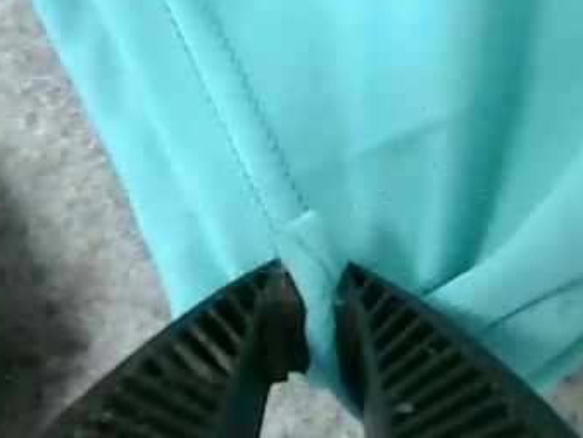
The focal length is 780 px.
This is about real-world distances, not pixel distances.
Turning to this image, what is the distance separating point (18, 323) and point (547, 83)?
10.5 centimetres

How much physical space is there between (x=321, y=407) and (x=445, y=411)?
54 millimetres

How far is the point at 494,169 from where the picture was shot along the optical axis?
0.129 meters

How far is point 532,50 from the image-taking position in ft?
0.412

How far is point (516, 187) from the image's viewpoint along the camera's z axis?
12.9 cm

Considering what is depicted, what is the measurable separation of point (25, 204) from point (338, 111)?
0.062 meters

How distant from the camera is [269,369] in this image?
0.120m

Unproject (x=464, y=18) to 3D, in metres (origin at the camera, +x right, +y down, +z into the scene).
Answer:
(0.028, -0.032, 0.124)

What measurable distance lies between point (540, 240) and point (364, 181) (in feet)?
0.099

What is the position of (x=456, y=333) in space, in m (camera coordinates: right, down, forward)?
(0.022, 0.016, 0.108)

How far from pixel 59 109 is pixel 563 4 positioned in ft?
0.303

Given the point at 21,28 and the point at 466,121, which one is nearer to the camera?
the point at 466,121

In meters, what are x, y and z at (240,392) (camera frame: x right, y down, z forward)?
(-0.006, 0.022, 0.104)

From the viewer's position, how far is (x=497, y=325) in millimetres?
127

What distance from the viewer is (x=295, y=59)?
133 mm

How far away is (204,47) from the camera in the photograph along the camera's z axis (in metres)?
0.134

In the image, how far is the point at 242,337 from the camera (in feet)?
0.366

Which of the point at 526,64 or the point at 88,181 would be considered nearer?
the point at 526,64

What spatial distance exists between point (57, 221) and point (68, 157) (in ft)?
0.039

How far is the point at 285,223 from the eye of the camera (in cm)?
13.2
